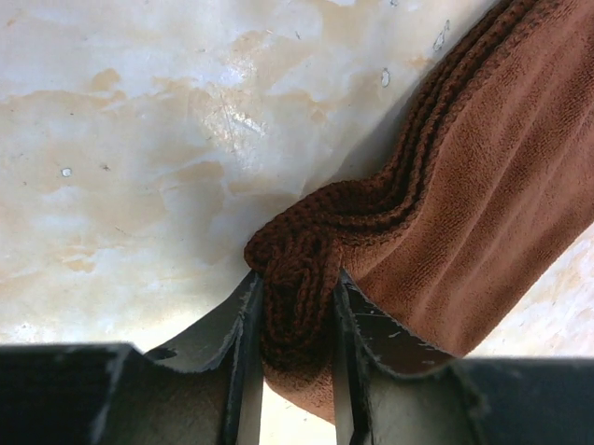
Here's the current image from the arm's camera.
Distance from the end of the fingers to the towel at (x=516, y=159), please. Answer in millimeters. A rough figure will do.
104
